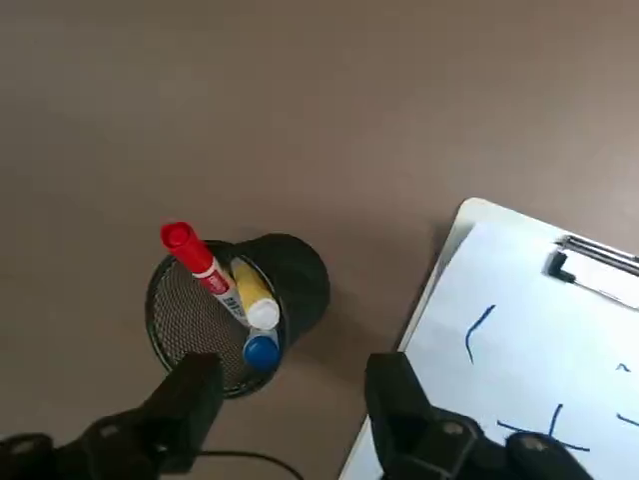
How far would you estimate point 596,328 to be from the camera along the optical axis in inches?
9.55

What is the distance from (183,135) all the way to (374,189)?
16.6 cm

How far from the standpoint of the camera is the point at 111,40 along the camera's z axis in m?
0.328

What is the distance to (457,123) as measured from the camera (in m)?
0.257

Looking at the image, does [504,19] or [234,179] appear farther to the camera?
[234,179]

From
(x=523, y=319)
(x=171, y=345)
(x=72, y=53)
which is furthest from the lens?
(x=72, y=53)

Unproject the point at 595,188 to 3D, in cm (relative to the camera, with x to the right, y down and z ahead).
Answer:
(17.0, -3.5, 23.8)

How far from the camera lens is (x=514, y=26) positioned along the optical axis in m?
0.242

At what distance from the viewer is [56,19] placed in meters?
0.342

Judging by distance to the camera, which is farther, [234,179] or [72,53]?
[72,53]

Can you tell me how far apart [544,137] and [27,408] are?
532 millimetres

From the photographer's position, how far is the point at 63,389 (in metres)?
0.383

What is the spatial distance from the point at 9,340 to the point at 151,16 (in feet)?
1.152

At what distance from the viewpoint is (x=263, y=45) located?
291mm

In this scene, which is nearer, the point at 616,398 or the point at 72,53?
the point at 616,398

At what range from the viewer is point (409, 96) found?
26.4 cm

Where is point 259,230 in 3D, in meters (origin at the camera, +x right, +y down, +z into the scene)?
(-0.050, -0.011, 0.305)

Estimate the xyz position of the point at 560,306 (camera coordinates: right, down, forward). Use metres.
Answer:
(0.154, 0.040, 0.247)

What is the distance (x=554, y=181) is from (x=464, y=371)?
0.459ft

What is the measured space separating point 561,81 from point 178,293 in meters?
0.274

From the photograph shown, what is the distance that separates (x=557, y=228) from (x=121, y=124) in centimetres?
35.0

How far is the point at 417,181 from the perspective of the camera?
26.8cm

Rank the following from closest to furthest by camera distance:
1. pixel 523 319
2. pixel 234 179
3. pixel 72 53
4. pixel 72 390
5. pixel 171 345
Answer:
pixel 171 345 < pixel 523 319 < pixel 234 179 < pixel 72 53 < pixel 72 390
